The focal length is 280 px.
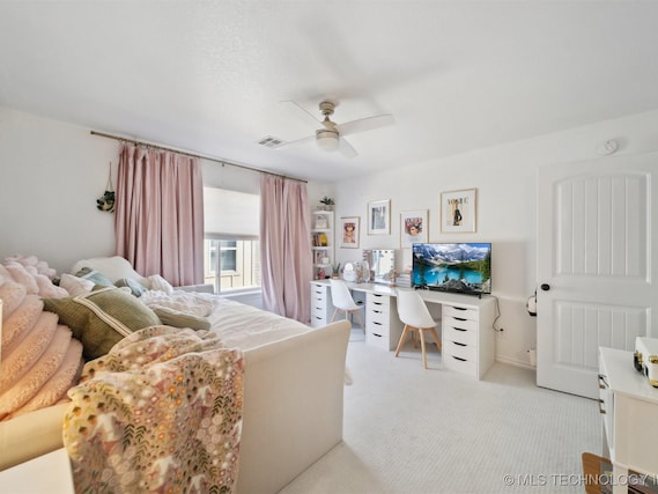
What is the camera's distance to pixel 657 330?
1926 mm

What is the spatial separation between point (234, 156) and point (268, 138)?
88cm

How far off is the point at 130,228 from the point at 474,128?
3549 mm

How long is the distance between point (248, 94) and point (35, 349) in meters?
1.84

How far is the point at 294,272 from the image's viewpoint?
4199 millimetres

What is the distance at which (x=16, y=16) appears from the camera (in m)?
1.45

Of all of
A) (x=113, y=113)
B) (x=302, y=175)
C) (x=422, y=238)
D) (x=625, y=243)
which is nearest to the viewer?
(x=625, y=243)

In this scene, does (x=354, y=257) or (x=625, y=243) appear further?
(x=354, y=257)

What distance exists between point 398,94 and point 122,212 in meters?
2.85

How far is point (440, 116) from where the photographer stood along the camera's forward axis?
230cm

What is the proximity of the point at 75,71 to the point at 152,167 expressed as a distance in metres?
1.26

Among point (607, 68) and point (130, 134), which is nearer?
point (607, 68)

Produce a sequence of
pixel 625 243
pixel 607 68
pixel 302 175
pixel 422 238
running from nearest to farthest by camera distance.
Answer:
1. pixel 607 68
2. pixel 625 243
3. pixel 422 238
4. pixel 302 175

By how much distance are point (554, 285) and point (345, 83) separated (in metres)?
2.41

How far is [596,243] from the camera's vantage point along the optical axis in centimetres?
215

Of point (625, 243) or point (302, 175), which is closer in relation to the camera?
point (625, 243)

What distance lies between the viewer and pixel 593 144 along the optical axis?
7.80 feet

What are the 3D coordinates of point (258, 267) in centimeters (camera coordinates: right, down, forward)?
(-103, 31, 417)

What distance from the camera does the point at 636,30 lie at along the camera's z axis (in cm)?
133

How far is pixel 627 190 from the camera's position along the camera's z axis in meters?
2.05

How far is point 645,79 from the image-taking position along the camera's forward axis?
171 cm

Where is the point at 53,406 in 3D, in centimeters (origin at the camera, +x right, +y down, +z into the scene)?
(-84, 49, 90)

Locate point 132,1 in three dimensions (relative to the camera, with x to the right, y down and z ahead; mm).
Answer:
(-898, -1129, 1329)
